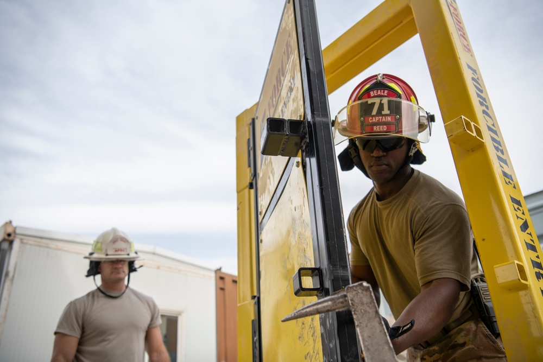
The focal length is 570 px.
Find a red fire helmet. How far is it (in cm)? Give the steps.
Position in the image: (383, 112)
Endpoints: (338, 113), (425, 110)
Apparent size = √((425 − 338)² + (113 − 110)²) = 87 px
True size ≈ 26.9 cm
Distance from the camera = focal length × true size / apparent size = 570 × 26.9 / 87 = 176.2 cm
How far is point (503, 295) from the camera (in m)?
1.358
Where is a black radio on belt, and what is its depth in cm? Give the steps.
Position in the image: (484, 304)
Endpoints: (475, 278), (495, 336)
Apparent size = √((495 − 475)² + (336 − 278)²) = 61 px
True size ≈ 18.7 cm
Distance from the camera = focal length × true size / apparent size = 570 × 18.7 / 61 = 174.7 cm
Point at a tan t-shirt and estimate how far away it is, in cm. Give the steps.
Position in the image: (414, 240)
Endpoints: (357, 204), (470, 278)
Apparent size = √((470 − 357)² + (278 − 204)²) = 135 px
True size ≈ 43.3 cm
Distance from the camera = focal length × true size / apparent size = 570 × 43.3 / 135 = 182.8 cm
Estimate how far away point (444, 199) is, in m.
1.729
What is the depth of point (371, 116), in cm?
174.2
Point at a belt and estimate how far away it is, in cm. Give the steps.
Position in the image: (453, 325)
Endpoints: (422, 347), (476, 309)
Apparent size = √((476 − 422)² + (347 − 309)²) = 66 px
True size ≈ 20.6 cm
Distance from the camera = focal length × true size / apparent size = 570 × 20.6 / 66 = 177.9 cm
